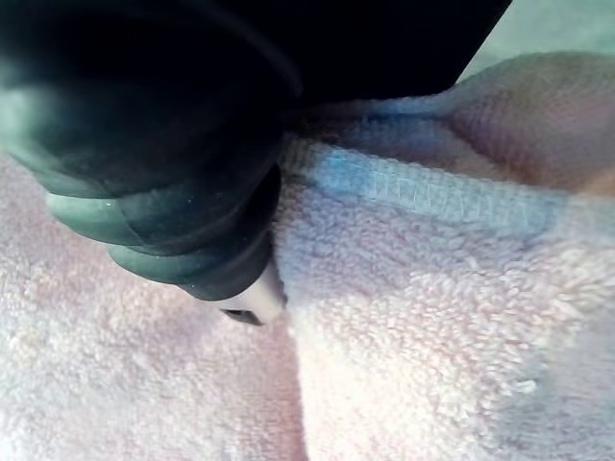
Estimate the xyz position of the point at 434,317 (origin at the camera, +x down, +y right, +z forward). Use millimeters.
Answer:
(17, 30, 65)

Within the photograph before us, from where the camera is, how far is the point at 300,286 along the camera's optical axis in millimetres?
77

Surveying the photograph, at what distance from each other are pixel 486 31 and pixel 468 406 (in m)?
0.09

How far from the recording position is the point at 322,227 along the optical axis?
0.07 metres

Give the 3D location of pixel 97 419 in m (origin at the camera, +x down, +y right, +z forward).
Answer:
(0.052, -0.060, 0.084)

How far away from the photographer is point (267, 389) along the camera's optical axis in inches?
3.43

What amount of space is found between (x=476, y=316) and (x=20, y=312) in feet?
0.42

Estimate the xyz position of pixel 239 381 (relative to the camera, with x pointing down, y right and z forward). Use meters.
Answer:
(0.043, -0.018, 0.089)

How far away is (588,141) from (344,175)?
0.07m

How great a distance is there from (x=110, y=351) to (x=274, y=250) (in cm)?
6.1

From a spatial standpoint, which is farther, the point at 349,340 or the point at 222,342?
the point at 222,342

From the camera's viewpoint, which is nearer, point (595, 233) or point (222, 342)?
point (595, 233)

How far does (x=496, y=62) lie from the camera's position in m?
0.08

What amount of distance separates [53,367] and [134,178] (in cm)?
8.2

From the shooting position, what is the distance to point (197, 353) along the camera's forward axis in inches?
3.61

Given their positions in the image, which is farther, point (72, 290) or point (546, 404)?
point (72, 290)

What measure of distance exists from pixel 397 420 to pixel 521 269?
4.4cm

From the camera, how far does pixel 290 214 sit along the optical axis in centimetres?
7.1

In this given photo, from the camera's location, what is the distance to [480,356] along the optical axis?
0.06 meters

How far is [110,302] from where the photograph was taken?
91 mm

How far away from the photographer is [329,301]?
7.3cm
